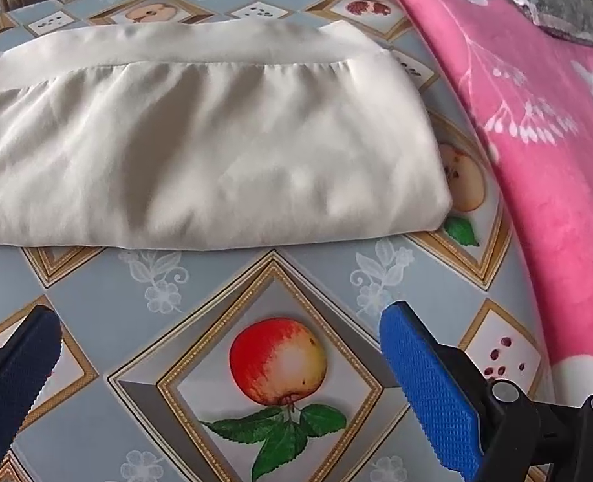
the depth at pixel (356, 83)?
Around 31.9 cm.
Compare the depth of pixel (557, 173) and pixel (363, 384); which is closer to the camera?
Pixel (363, 384).
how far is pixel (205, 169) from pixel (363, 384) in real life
Around 16.5 cm.
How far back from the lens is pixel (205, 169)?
Around 25.0 cm.
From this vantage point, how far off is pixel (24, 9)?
Around 41.6 cm.
